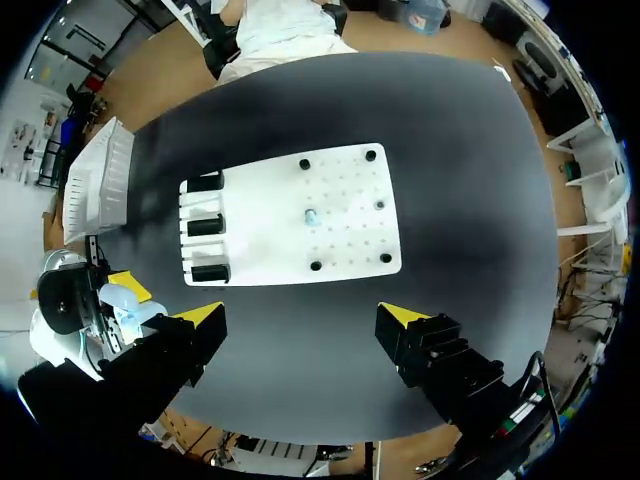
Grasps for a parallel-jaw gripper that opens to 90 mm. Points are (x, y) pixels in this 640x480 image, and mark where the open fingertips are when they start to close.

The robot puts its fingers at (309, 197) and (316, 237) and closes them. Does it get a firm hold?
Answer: Yes

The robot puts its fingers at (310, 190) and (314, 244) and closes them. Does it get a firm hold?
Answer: Yes

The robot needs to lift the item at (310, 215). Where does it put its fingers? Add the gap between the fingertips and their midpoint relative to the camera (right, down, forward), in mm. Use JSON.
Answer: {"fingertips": [[298, 218], [326, 215]], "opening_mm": 32, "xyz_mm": [5, -19, 243]}

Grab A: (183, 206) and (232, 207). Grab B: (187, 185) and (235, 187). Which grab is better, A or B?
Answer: B

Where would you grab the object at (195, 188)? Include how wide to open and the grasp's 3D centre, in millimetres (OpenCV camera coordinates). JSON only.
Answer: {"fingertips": [[209, 199], [210, 170]], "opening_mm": 43, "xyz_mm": [-136, -67, 266]}

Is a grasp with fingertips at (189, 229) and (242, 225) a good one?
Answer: Yes

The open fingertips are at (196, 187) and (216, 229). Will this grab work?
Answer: No

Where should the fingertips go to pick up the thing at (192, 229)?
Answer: [[212, 211], [214, 243]]

